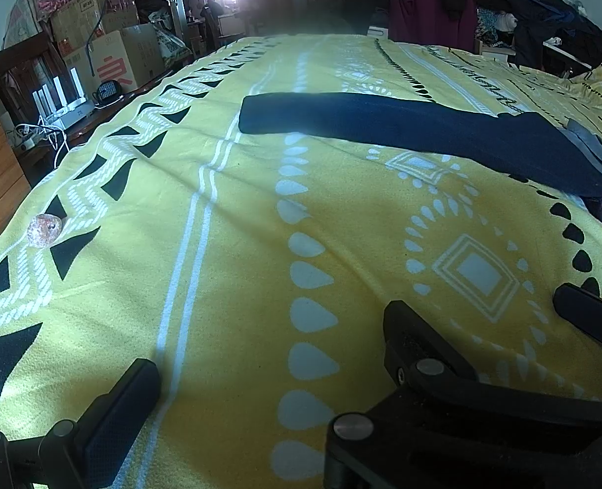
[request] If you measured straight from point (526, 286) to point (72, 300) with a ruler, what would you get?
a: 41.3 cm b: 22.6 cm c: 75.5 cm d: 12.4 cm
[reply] b
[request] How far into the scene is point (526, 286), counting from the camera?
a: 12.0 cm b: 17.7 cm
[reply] a
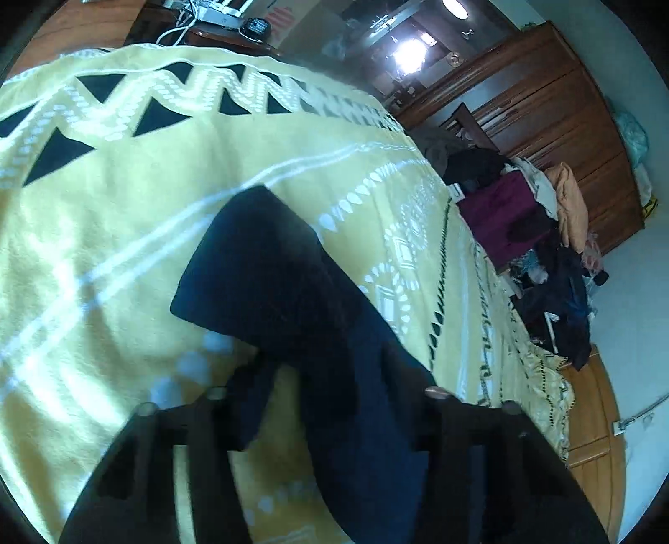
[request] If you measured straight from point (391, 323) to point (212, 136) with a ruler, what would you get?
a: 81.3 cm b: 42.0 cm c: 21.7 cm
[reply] c
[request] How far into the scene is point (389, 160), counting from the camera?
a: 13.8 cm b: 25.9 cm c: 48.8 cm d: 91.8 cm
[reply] c
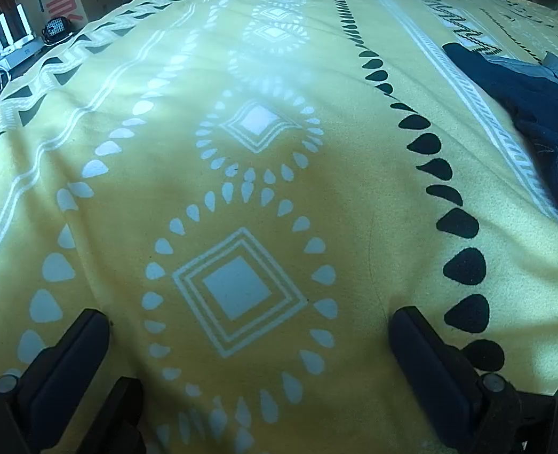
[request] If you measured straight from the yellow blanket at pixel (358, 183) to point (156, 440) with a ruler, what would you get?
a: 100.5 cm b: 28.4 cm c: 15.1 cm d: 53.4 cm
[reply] c
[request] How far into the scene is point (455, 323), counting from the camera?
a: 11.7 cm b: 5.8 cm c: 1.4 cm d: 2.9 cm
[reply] a
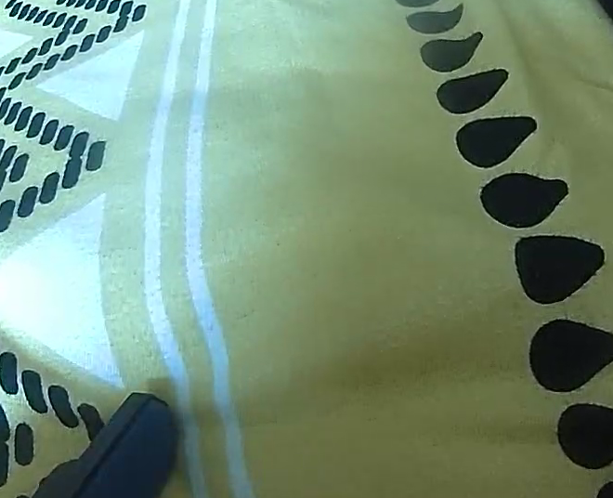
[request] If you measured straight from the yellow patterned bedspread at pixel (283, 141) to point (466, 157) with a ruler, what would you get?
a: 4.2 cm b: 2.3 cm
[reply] a
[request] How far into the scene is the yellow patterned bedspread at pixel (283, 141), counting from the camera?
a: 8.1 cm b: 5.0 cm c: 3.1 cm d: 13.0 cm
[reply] d
